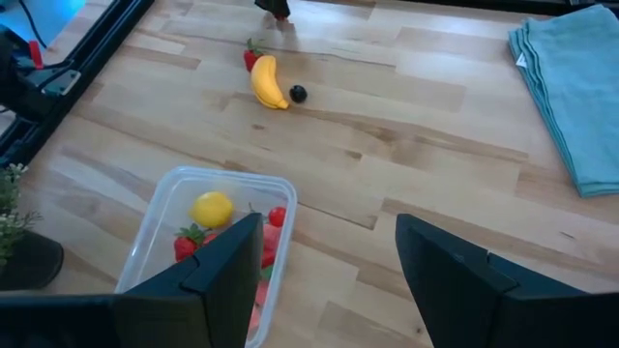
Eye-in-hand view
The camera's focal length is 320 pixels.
Treating the image as a 2D array with row 0 at the bottom, is the lemon at column 214, row 207 in a higher-numbered row than the dark berry at column 298, row 93? no
If I widen the canvas only on the side where the red strawberry at column 252, row 56 lies relative to the gripper, do I extend the right or left edge? left
If y coordinates were measured upward from the bottom edge of the photo, which of the dark berry at column 298, row 93 or the lemon at column 214, row 207 would have the larger y? the dark berry
